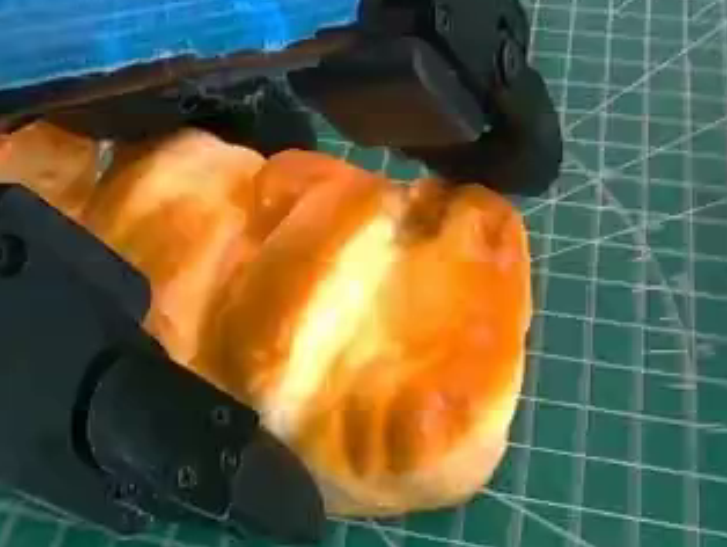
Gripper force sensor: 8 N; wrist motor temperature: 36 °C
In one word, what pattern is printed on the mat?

Grid

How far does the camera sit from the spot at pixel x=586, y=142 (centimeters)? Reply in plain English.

20.4 centimeters or so.

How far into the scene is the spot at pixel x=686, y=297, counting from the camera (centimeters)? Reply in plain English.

Roughly 17.8 centimeters from the viewpoint.

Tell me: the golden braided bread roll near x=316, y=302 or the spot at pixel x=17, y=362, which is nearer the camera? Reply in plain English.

The closer one is the spot at pixel x=17, y=362.

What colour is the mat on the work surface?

Green with pale lines

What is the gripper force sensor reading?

8 N

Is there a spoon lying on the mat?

No, there is no spoon in view.

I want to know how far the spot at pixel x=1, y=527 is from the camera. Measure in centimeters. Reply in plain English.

I'd say 15.9 centimeters.

